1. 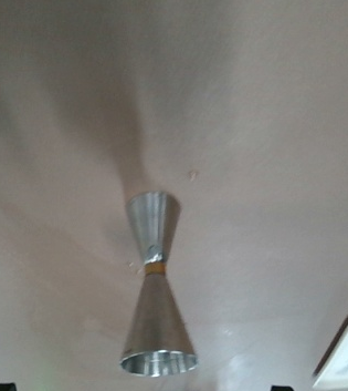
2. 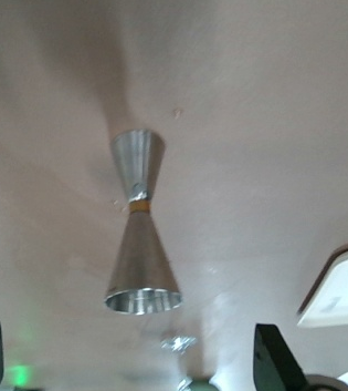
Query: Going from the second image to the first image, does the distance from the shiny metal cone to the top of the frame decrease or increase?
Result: increase
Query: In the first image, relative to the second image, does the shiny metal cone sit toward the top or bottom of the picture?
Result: bottom
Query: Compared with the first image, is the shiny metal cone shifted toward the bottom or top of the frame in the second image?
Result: top
